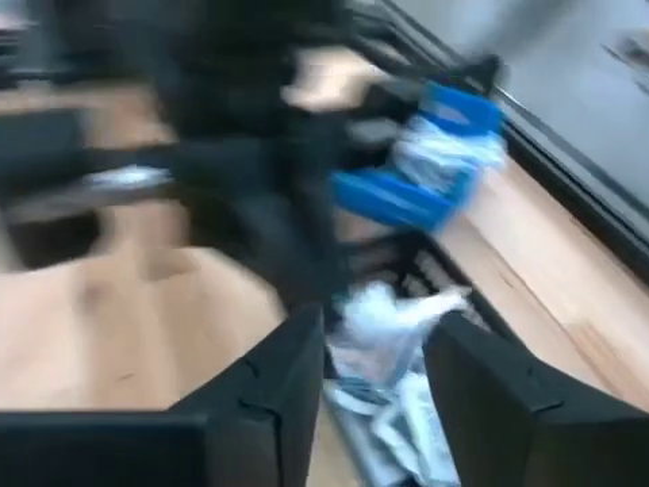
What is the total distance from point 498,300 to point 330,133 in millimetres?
210

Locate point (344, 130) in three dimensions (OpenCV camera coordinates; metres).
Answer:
(0.008, -0.046, 0.179)

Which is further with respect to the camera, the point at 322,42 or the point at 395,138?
the point at 395,138

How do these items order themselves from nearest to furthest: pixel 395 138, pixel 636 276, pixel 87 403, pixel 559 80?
pixel 395 138 < pixel 87 403 < pixel 636 276 < pixel 559 80

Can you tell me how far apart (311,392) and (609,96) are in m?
2.93

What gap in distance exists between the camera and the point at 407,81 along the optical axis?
7.65 inches

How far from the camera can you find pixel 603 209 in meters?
0.37

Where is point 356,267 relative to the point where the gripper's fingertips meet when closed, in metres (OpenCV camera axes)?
(0.009, -0.004, 0.175)

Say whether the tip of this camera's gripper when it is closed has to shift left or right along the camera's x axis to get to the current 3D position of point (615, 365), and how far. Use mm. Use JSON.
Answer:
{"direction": "right", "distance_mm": 184}

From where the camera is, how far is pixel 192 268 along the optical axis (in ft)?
1.04

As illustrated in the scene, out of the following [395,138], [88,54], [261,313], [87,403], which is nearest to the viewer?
[395,138]

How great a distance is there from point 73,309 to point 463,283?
248 millimetres

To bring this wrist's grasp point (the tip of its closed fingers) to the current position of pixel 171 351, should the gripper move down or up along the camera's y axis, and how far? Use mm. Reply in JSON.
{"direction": "down", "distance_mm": 48}

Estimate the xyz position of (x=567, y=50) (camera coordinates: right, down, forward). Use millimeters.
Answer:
(1538, -1221, 2739)

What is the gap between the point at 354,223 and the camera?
358 millimetres

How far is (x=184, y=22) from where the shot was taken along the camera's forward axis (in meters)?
0.15

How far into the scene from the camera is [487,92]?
1.634ft

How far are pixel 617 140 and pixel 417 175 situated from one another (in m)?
2.27

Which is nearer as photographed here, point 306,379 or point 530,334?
point 306,379

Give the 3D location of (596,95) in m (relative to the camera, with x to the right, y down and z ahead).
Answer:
(1.513, -0.822, 2.396)

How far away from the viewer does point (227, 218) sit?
15.7 centimetres

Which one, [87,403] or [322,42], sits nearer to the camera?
[322,42]

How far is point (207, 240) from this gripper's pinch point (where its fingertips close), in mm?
89

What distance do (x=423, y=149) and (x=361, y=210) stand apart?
7.1 cm

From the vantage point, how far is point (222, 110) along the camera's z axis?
163 millimetres

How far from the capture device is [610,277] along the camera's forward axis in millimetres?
341

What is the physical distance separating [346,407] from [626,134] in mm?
2520
